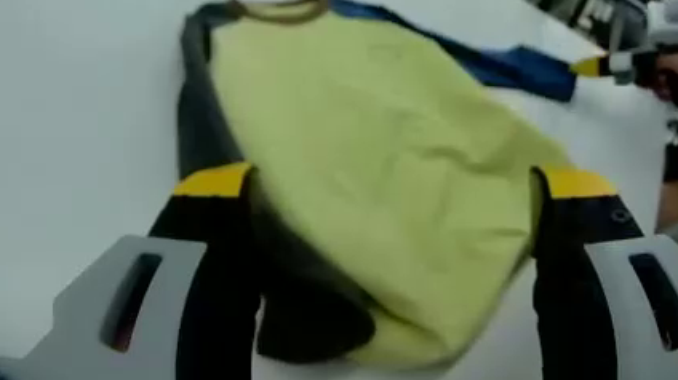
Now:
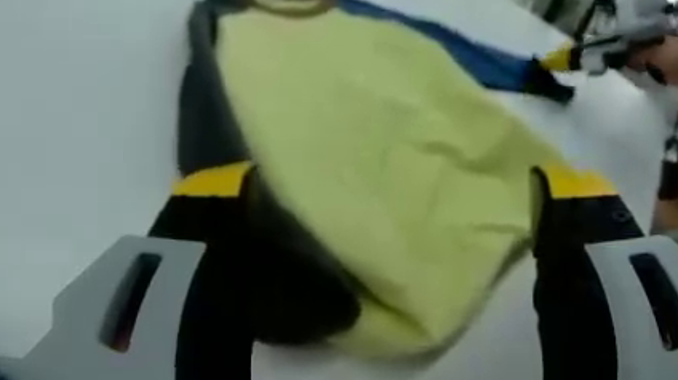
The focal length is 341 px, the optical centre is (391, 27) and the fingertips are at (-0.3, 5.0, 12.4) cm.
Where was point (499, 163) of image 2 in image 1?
[504, 164]
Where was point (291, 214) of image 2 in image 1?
[291, 226]
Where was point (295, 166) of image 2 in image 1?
[294, 176]
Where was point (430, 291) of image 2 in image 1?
[441, 300]
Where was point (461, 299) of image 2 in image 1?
[474, 307]
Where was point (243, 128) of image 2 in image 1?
[243, 144]
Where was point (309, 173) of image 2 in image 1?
[311, 185]
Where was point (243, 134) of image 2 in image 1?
[243, 150]
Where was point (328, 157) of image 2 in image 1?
[330, 167]
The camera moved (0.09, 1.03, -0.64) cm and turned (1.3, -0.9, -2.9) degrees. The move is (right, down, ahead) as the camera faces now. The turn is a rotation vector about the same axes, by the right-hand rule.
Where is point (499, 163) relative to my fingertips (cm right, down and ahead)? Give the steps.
In image 1: (504, 164)
Lens distortion: large, but it has little effect on this depth
With the camera's turn undone = (504, 164) rotated by (-1.3, 0.9, 2.9) degrees = (504, 180)
Parallax in y = 180 − 163 = 17 px
Pixels from centre = 180 − 27 = 153 px
Depth = (focal length × move down − pixels from centre × move ahead) ÷ parallax = (341 × 1.03 − 153 × (-0.64)) ÷ 17 = (351.23 − (-97.92)) ÷ 17 = 449.15 ÷ 17 = 26.4 cm
Right of the camera ≈ 9.2 cm
Down from the camera ≈ 11.6 cm
From the fingertips = (right, down, depth) − fingertips = (9.2, 11.6, 26.4) − (-0.3, 5.0, 12.4) = (9.5, 6.6, 14.0) cm
Would the fingertips close on that exact spot? no
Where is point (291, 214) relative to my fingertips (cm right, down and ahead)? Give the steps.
In image 1: (291, 226)
Lens distortion: too large to triangulate
Estimated depth ≈ 16.3 cm
Right of the camera ≈ -5.6 cm
Down from the camera ≈ 10.4 cm
From the fingertips = (right, down, depth) − fingertips = (-5.6, 10.4, 16.3) − (-0.3, 5.0, 12.4) = (-5.3, 5.4, 3.9) cm
Would the fingertips close on that exact spot? no
